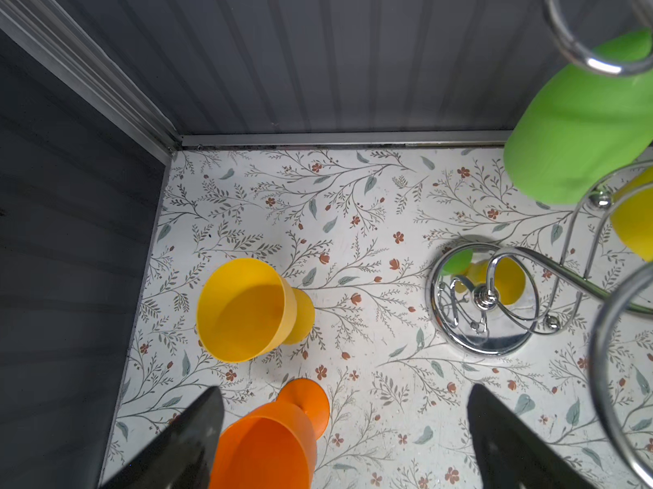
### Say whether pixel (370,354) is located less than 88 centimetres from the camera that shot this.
yes

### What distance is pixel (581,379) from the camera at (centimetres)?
33.2 centimetres

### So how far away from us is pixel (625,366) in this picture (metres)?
0.329 metres

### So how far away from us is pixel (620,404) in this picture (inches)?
12.6 inches

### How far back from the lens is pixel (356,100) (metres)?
0.428 metres

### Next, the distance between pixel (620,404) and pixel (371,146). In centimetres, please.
47.4 centimetres

